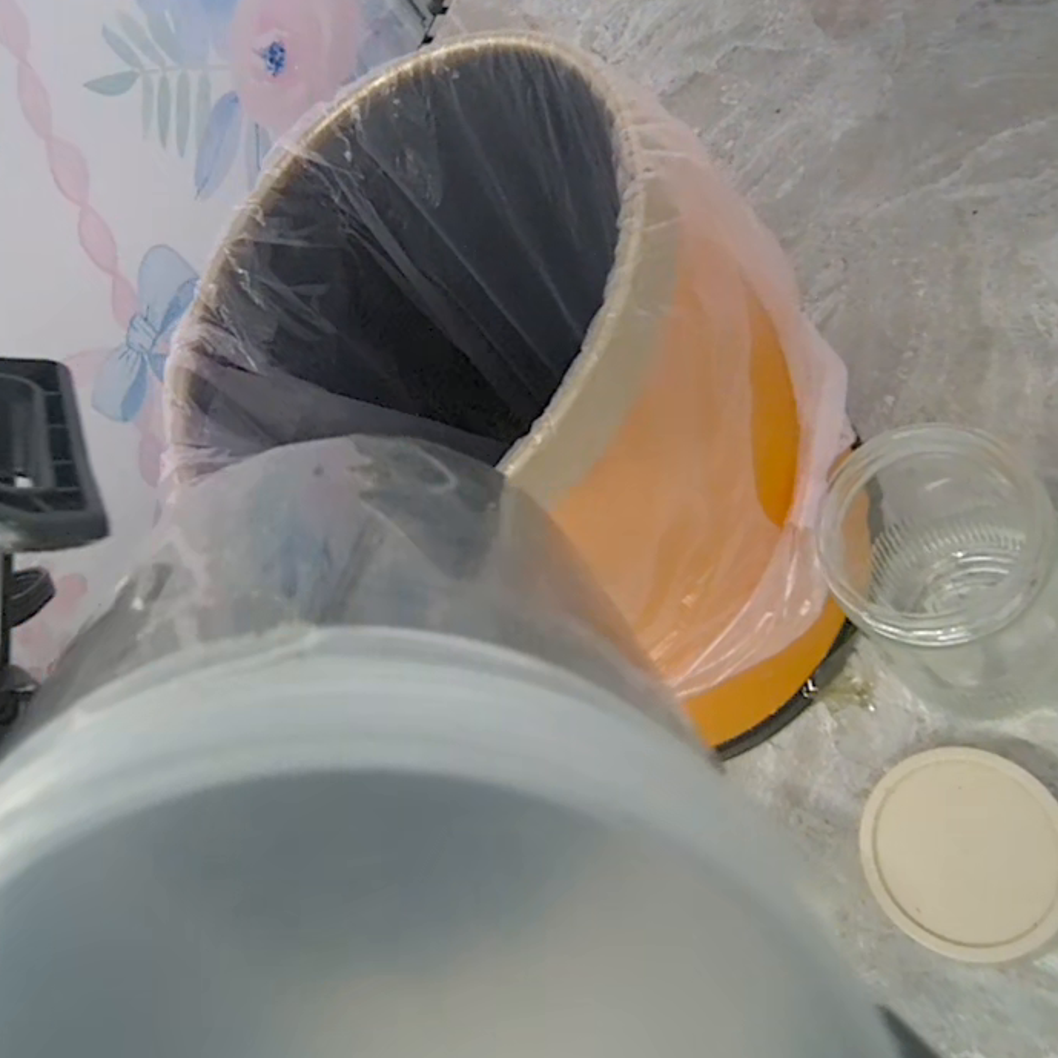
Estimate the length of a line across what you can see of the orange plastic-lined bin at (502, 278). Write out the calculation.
True span ~ 27.5 cm
Opposite edges: (248, 203), (822, 484)
Span in the image = sqrt((822 - 248)**2 + (484 - 203)**2) = 639 px
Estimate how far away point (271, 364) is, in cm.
47.6
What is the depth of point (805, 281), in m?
0.589
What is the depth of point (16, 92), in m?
0.752
